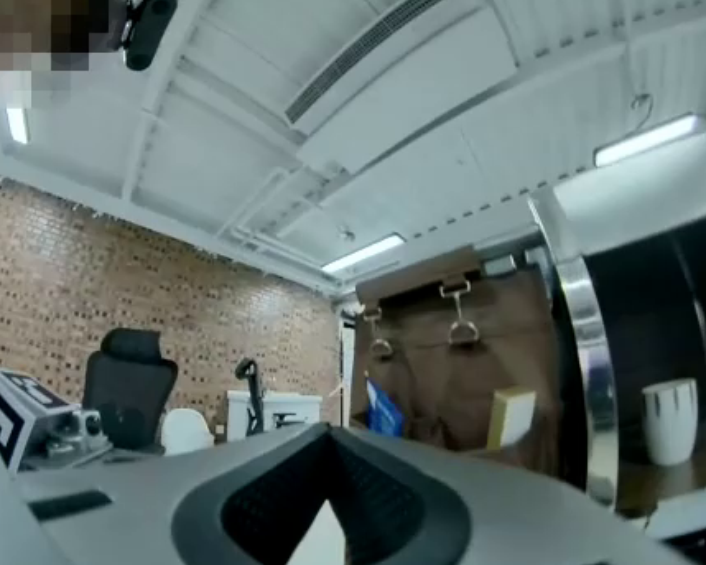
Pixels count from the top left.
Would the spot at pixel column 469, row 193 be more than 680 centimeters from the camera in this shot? No.
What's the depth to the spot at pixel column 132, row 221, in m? 2.126 meters.
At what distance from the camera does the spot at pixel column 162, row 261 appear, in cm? 233.3 centimeters.
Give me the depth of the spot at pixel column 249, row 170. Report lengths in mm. 2281 millimeters.
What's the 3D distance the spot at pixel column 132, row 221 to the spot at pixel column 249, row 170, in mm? 1472 millimeters.
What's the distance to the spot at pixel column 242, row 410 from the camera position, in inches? 90.5 inches.
